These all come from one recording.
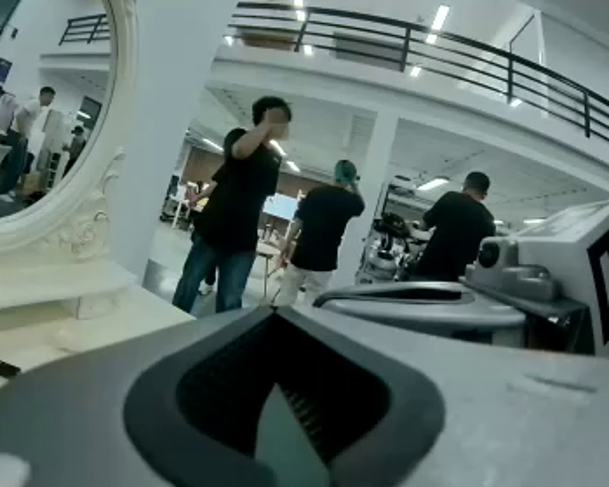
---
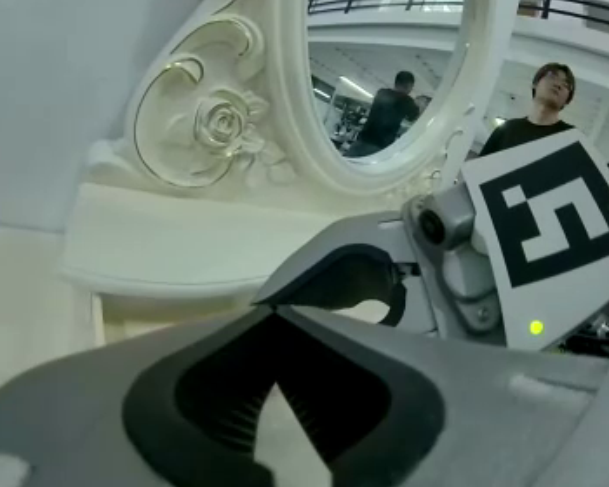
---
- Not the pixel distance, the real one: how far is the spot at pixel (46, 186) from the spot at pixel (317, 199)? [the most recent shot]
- 0.360 m.
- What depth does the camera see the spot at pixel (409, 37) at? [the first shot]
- 2.420 m.
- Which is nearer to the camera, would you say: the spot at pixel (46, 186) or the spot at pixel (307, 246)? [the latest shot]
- The spot at pixel (307, 246).
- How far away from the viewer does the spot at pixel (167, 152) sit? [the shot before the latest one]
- 0.806 m.
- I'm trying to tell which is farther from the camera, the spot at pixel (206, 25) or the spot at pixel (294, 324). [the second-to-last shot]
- The spot at pixel (206, 25).
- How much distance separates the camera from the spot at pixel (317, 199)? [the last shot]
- 0.401 m.
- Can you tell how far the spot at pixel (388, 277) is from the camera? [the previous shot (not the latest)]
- 2.654 m.
